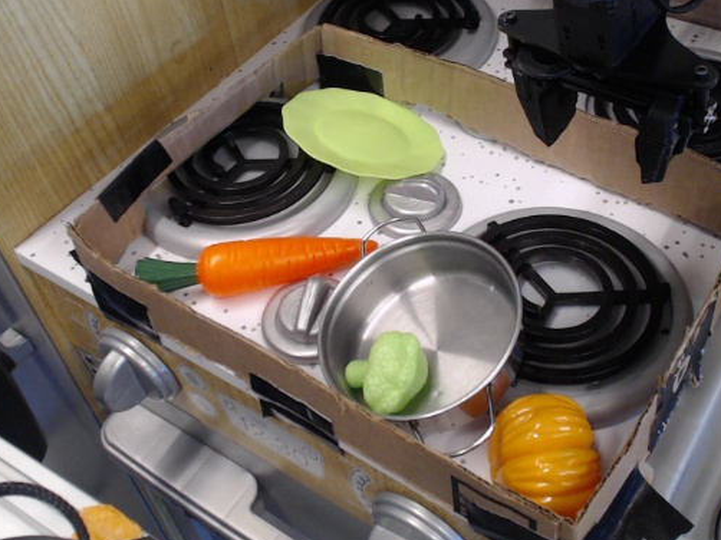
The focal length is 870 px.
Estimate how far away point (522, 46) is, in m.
0.396
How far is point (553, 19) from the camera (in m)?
0.386
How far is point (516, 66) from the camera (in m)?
0.396
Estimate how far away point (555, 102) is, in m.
0.417
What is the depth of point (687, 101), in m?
0.362
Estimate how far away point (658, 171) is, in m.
0.386
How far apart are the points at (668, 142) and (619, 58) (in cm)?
4.2
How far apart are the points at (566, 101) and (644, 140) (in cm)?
6.1
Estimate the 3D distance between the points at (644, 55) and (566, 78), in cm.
4.2
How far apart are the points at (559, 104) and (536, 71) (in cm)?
3.3
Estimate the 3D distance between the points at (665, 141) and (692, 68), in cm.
3.3
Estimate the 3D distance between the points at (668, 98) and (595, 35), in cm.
4.1
